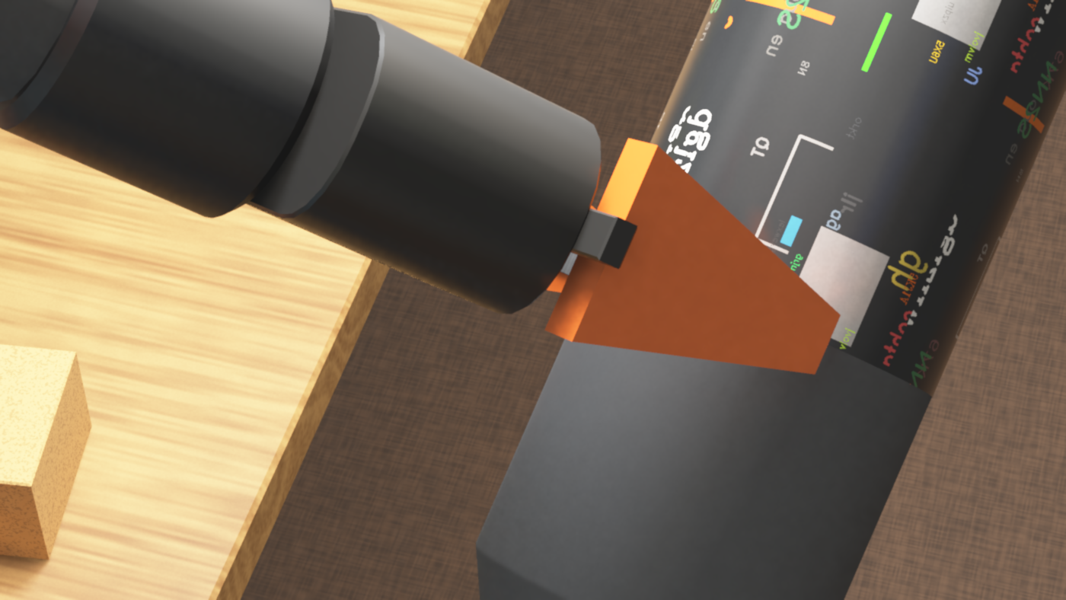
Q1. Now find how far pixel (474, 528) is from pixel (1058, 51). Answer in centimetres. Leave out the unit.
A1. 134.5

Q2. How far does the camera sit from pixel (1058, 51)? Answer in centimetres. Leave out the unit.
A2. 59.6

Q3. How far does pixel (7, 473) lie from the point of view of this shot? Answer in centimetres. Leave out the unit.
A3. 88.4

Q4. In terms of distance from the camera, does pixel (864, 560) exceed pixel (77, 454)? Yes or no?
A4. yes

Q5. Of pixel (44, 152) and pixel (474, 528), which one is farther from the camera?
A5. pixel (474, 528)

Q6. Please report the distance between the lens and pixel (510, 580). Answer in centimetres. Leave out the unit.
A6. 59.3

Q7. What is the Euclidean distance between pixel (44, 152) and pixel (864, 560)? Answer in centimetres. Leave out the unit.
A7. 98.3

